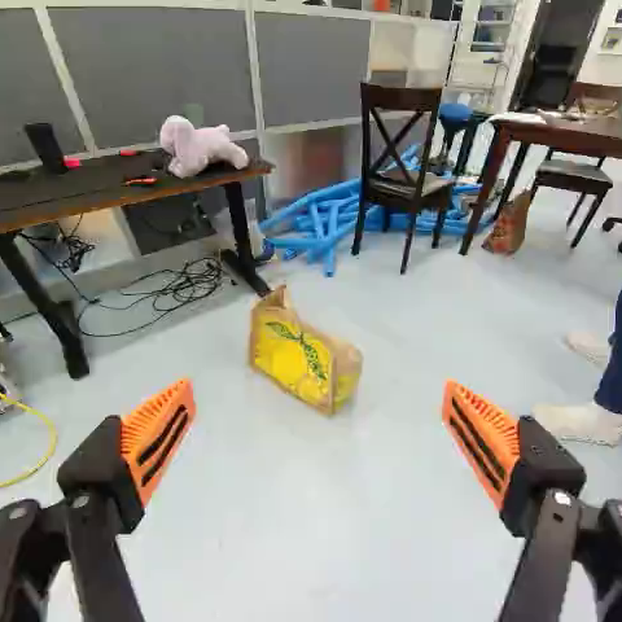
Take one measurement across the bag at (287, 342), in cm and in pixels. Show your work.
Real size: about 46.2 cm
Edge pixels: (252, 312), (349, 396)
Size in the image = sqrt((349 - 252)^2 + (396 - 312)^2) = 128 px
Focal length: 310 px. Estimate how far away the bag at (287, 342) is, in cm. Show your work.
Distance from the camera = focal length * real size / size in the image = 310 * 46.2 / 128 = 111.9 cm
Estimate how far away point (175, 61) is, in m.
1.367
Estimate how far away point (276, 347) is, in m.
1.197
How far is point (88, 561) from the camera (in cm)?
7.7
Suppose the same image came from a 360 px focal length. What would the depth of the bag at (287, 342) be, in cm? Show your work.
Distance from the camera = focal length * real size / size in the image = 360 * 46.2 / 128 = 129.9 cm
